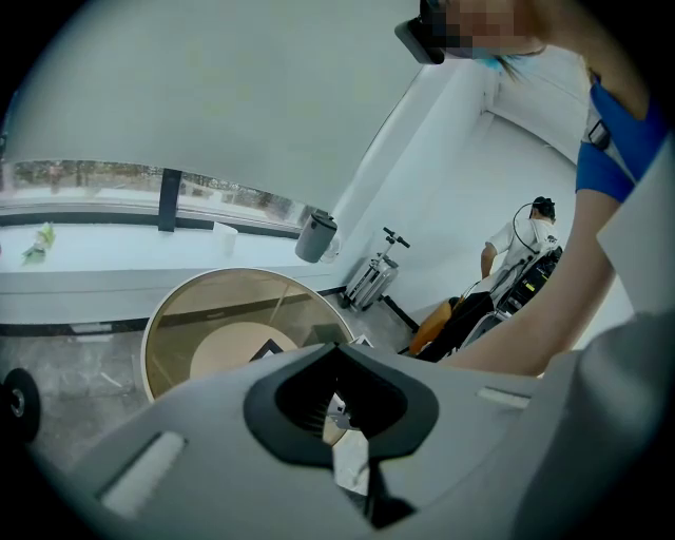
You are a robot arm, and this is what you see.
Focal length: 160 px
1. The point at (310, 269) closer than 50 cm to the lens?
no
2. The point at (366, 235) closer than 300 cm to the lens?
yes
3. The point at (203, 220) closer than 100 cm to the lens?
yes
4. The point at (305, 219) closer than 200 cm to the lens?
yes
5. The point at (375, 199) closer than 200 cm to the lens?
yes
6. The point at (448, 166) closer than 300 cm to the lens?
yes
